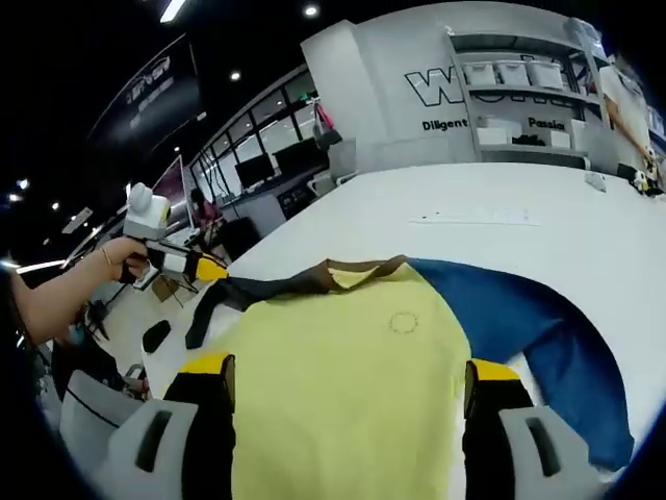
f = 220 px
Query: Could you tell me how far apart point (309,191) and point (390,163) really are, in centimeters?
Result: 147.6 cm or so.
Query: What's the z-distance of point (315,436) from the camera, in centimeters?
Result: Roughly 15.0 cm from the viewpoint.
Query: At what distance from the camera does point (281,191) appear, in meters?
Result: Approximately 2.101 m.
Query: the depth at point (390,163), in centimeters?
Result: Depth: 105.8 cm.
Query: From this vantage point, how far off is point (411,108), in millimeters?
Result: 1997 mm or so.
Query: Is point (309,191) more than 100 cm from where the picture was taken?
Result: Yes.
